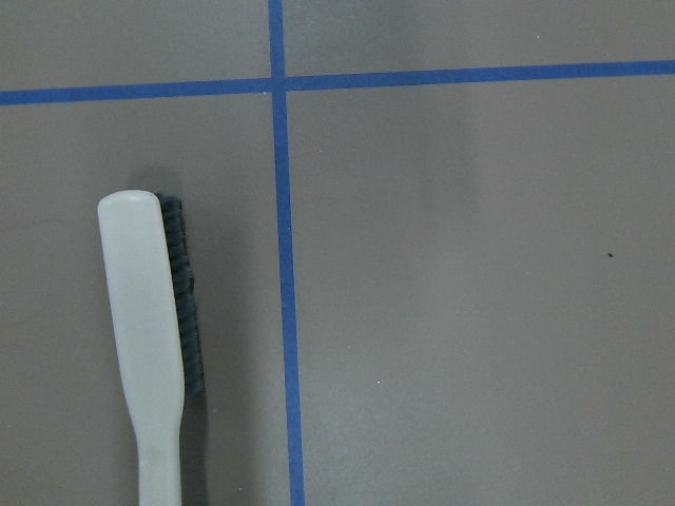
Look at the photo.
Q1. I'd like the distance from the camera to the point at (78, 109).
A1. 34.7 centimetres.

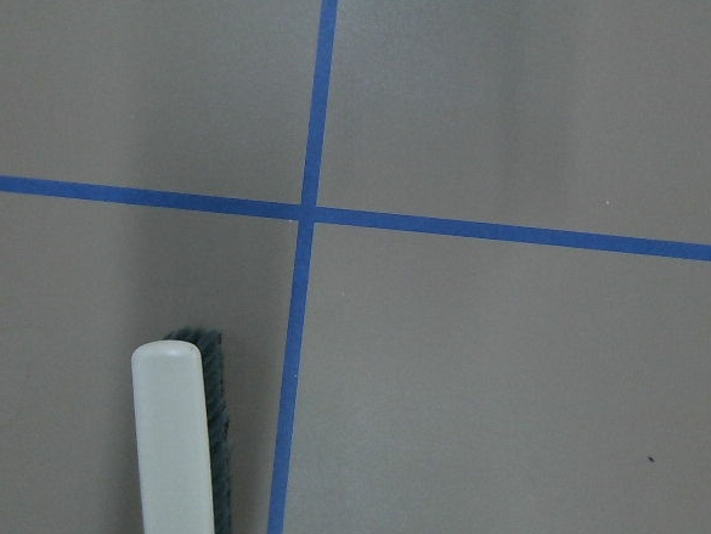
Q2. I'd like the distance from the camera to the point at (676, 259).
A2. 35.0 centimetres.

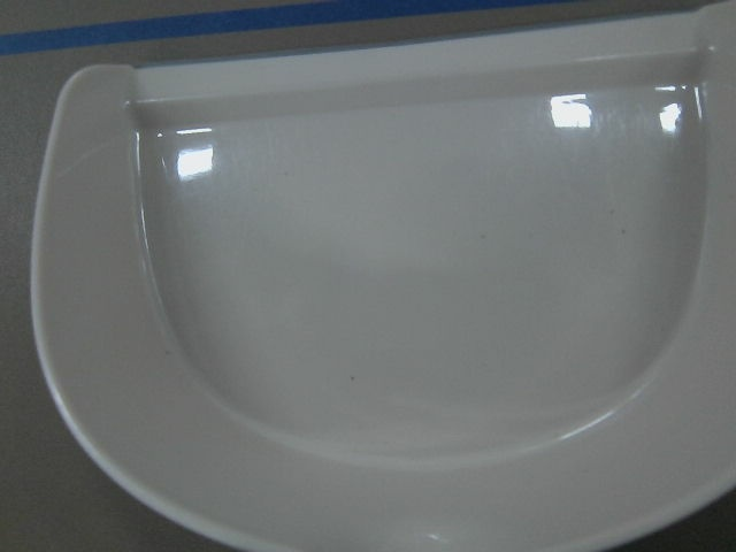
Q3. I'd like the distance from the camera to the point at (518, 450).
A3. 16.2 centimetres.

